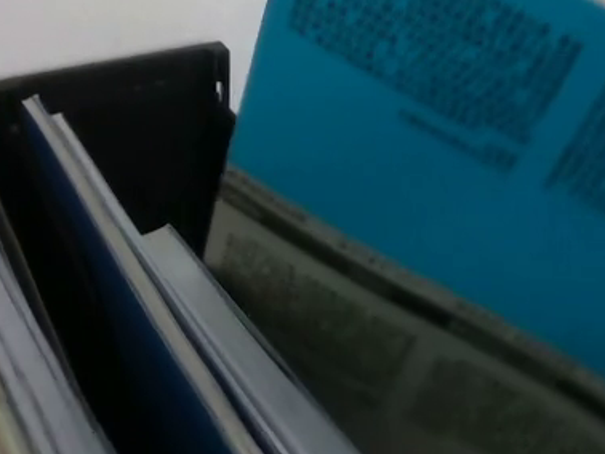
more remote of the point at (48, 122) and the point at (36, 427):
point at (48, 122)
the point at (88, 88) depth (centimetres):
38
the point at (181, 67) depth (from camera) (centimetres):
40
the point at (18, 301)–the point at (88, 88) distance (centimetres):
10
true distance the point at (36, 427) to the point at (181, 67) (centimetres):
17
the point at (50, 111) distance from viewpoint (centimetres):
37
